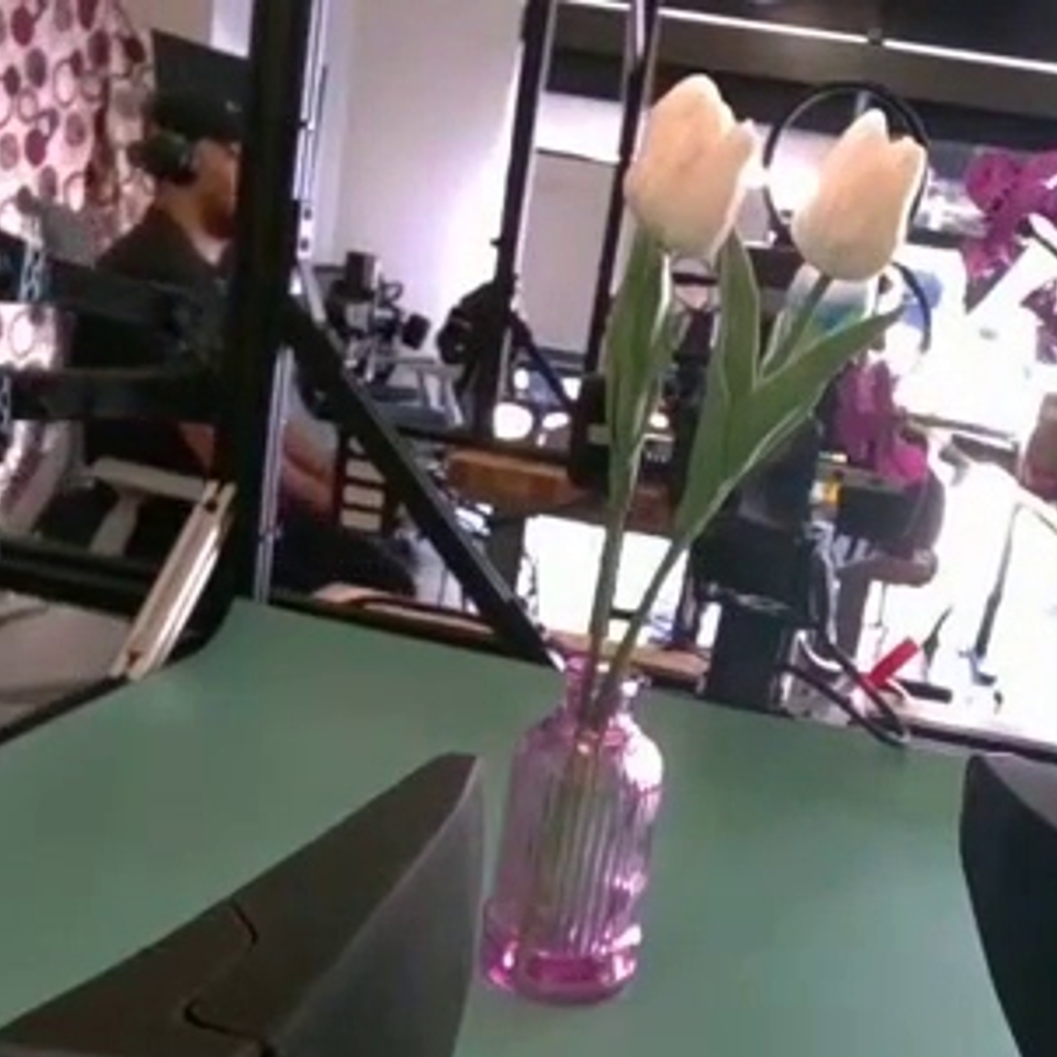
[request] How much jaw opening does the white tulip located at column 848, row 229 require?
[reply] 3.0 cm
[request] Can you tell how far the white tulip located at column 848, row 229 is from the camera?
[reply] 34.5 cm
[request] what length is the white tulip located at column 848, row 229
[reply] 4.2 cm
